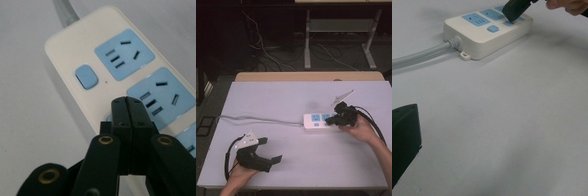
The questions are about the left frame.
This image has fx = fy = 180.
Operator: how wide would u say the small rounded blue switch button at (85, 76) is
Report lengths in cm.
Robot: 1.2
